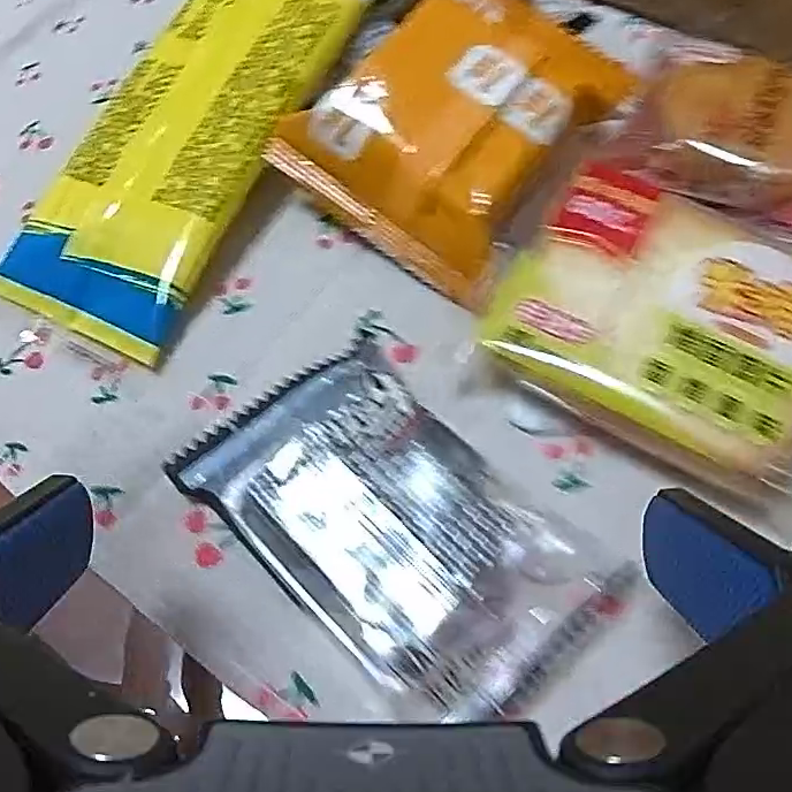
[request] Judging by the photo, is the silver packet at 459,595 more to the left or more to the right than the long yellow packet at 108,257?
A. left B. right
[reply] B
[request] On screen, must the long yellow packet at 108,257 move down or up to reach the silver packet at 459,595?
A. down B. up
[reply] A
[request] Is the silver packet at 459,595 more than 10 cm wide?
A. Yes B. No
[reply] B
